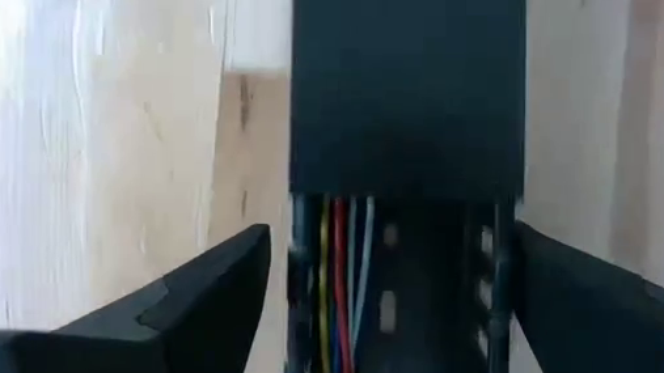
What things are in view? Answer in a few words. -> black case, colored wires, gripper fingers, wooden surface
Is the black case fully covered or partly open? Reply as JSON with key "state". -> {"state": "partly open"}
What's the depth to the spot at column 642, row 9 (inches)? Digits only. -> 5.4
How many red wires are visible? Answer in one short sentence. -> There is one red wire visible.
